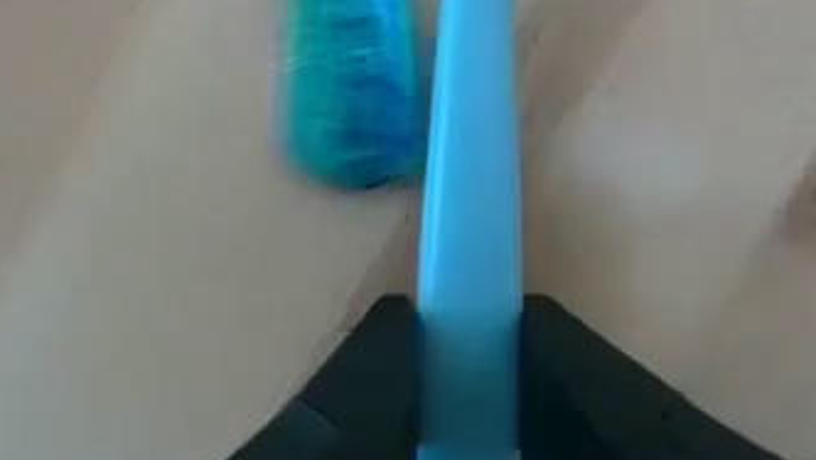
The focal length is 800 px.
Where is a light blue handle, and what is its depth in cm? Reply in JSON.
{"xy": [470, 244], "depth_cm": 10.0}
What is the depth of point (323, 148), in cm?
10.6
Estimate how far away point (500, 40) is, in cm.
10.1
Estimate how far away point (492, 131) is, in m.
0.10
